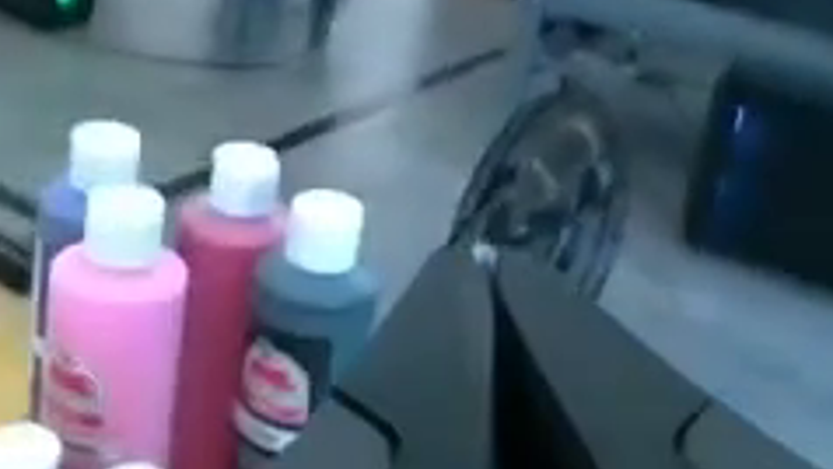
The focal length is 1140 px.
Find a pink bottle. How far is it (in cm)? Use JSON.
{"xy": [117, 292], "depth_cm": 40.0}
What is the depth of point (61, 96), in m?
3.184
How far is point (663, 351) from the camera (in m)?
2.417
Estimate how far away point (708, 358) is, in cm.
241.7
